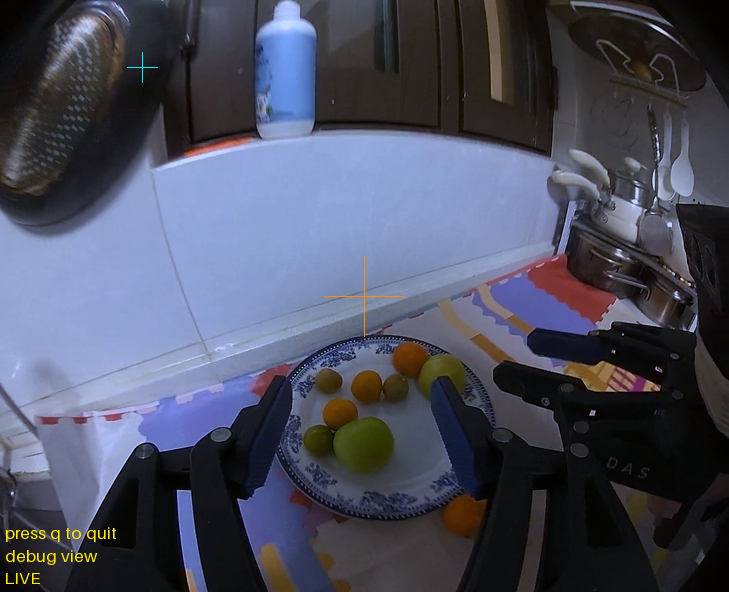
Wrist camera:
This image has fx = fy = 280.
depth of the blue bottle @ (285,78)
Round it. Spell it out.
Seven inches.
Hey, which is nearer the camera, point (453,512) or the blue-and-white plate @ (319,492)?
Point (453,512).
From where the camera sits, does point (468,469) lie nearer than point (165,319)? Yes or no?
Yes.
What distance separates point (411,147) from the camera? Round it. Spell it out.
Eleven inches.
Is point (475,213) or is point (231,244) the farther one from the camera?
Point (475,213).
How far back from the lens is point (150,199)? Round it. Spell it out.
Seven inches.
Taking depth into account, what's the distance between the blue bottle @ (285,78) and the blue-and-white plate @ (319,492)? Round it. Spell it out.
Fourteen inches.
